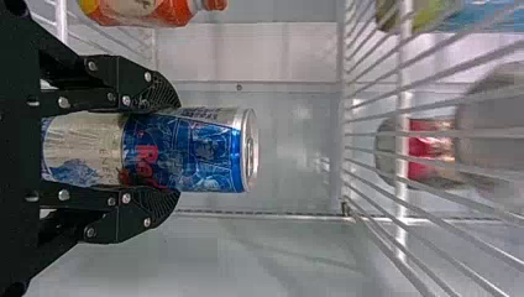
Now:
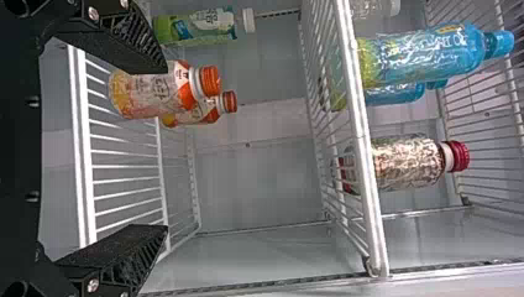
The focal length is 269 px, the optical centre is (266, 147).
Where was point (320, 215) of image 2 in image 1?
[335, 207]
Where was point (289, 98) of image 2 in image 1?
[314, 21]
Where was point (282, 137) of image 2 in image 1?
[293, 82]
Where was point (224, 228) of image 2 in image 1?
[188, 206]
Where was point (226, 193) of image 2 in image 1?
hidden
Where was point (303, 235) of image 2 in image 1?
[309, 241]
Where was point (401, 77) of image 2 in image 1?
out of view
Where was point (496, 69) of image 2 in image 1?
out of view
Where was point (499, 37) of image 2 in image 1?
out of view
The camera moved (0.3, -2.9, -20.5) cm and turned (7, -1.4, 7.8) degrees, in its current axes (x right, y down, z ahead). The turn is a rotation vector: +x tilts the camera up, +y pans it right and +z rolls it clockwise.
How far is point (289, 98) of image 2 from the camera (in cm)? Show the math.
Match in image 1: (314, 21)
Lens distortion: small
Corrected for the turn = (314, 21) rotated by (-7, 1.4, -7.8) degrees = (304, 53)
Shift in y = 53 − 98 = -45 px
Pixels from centre = 53 − 147 = -94 px
Depth = (focal length × move down − pixels from centre × move ahead) / shift = (269 × (-2.9) − (-94) × (-20.5)) / (-45) = (-780.1 − 1927) / (-45) = -2707.1 / (-45) = 60.2 cm
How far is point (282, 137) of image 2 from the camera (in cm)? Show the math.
Match in image 1: (293, 82)
Lens distortion: small
Corrected for the turn = (293, 82) rotated by (-7, 1.4, -7.8) degrees = (292, 112)
Shift in y = 112 − 137 = -25 px
Pixels from centre = 112 − 147 = -35 px
Depth = (focal length × move down − pixels from centre × move ahead) / shift = (269 × (-2.9) − (-35) × (-20.5)) / (-25) = (-780.1 − 717.5) / (-25) = -1497.6 / (-25) = 59.9 cm
